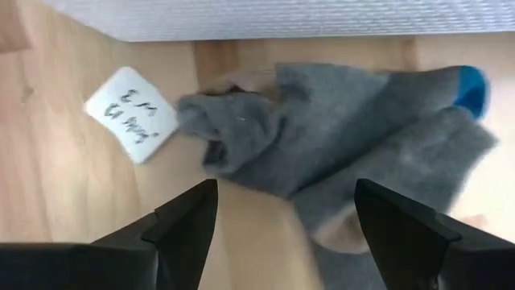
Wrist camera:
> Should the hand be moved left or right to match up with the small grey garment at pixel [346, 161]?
right
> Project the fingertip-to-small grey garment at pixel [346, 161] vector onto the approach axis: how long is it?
around 2.9 cm
